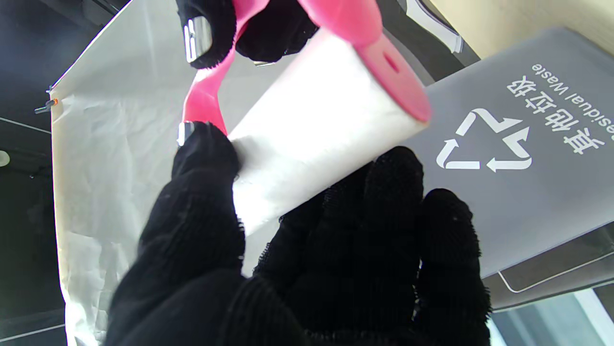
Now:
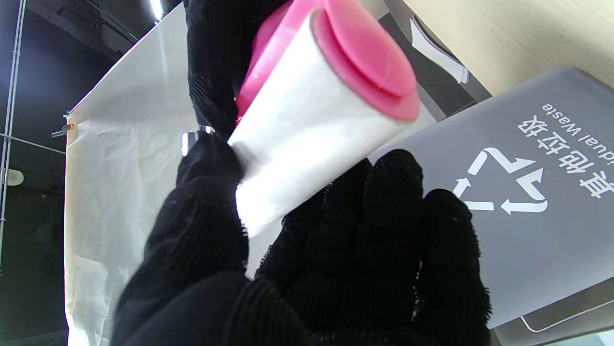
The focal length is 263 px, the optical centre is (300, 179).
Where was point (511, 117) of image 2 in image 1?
[500, 78]
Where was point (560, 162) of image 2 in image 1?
[546, 121]
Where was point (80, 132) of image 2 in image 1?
[65, 108]
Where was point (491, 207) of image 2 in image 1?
[477, 166]
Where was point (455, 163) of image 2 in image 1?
[444, 125]
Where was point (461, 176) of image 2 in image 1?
[449, 137]
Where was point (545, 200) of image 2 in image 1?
[529, 157]
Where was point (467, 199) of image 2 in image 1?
[454, 159]
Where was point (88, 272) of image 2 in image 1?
[81, 247]
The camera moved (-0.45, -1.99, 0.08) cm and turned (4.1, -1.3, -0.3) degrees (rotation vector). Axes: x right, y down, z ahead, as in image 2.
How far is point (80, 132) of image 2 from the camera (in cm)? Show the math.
In image 1: (65, 108)
Lens distortion: small
Corrected for the turn = (65, 108) rotated by (-4.1, 1.3, 0.3) degrees = (80, 128)
Parallax in y = 128 − 132 = -4 px, too small to triangulate
Depth ≈ 101.7 cm
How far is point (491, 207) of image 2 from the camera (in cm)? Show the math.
In image 1: (477, 166)
Lens distortion: small
Corrected for the turn = (477, 166) rotated by (-4.1, 1.3, 0.3) degrees = (486, 186)
Parallax in y = 186 − 207 = -21 px
Pixels from centre = 186 − 179 = 7 px
Depth = (focal length × move down − pixels from centre × move ahead) ÷ parallax = (263 × (-1.99) − 7 × 0.08) ÷ (-21) = (-523.37 − 0.56) ÷ (-21) = -523.93 ÷ (-21) = 24.9 cm
